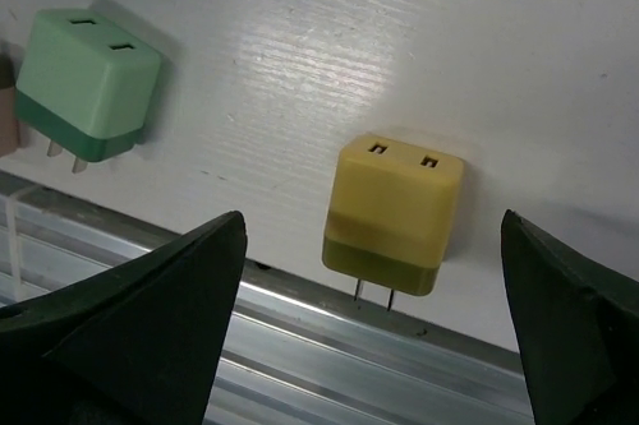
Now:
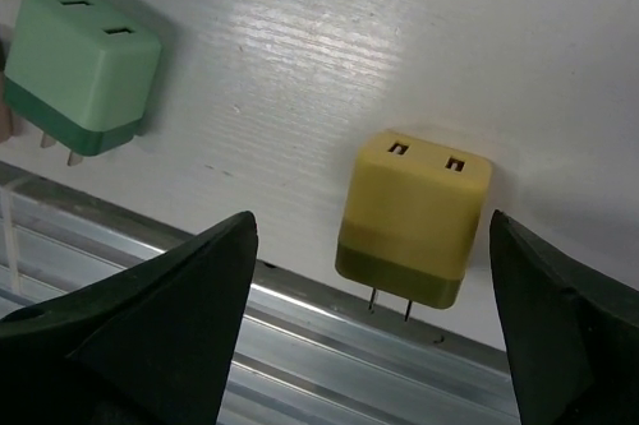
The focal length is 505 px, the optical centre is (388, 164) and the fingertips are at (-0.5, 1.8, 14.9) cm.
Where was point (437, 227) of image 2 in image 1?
[414, 219]
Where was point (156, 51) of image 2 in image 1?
[156, 65]
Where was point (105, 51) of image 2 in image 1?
[110, 65]
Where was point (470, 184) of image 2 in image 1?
[444, 179]
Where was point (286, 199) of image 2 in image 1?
[276, 201]
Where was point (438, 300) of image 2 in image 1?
[417, 288]
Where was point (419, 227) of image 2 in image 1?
[398, 220]
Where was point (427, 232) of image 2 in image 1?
[405, 224]
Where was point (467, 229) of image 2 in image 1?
[441, 220]
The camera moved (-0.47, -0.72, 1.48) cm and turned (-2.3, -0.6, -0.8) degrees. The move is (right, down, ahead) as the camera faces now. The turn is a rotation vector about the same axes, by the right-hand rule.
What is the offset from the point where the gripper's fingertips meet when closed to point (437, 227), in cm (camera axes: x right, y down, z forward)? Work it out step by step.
Same point in image 1: (414, 219)
Lens distortion: small
With the camera's turn undone = (414, 219) rotated by (2.3, 0.6, 0.8) degrees = (419, 199)
Shift in y = 199 - 227 = -28 px
Pixels from centre = 199 - 164 = 35 px
Depth = (focal length * move down - pixels from centre * move ahead) / shift = (505 * (-0.72) - 35 * 1.48) / (-28) = (-363.6 - 51.8) / (-28) = -415.4 / (-28) = 14.8 cm
Right of the camera = (x - centre x) * depth / focal length = (437 - 388) * 14.8 / 505 = 1.4 cm
Down from the camera = (y - centre y) * depth / focal length = (227 - 164) * 14.8 / 505 = 1.8 cm
From the fingertips = (right, down, depth) - fingertips = (1.4, 1.8, 14.8) - (-0.5, 1.8, 14.9) = (1.9, 0.0, -0.1) cm
Between the fingers? yes
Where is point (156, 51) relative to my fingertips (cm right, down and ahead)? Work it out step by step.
Same point in image 1: (156, 65)
Lens distortion: small
With the camera's turn undone = (156, 65) rotated by (2.3, 0.6, 0.8) degrees = (162, 41)
Shift in y = 41 - 51 = -10 px
Pixels from centre = 41 - 164 = -123 px
Depth = (focal length * move down - pixels from centre * move ahead) / shift = (505 * (-0.72) - (-123) * 1.48) / (-10) = (-363.6 - (-182.04)) / (-10) = -181.56 / (-10) = 18.2 cm
Right of the camera = (x - centre x) * depth / focal length = (156 - 388) * 18.2 / 505 = -8.4 cm
Down from the camera = (y - centre y) * depth / focal length = (51 - 164) * 18.2 / 505 = -4.1 cm
From the fingertips = (right, down, depth) - fingertips = (-8.4, -4.1, 18.2) - (-0.5, 1.8, 14.9) = (-7.9, -5.9, 3.3) cm
Between the fingers? no
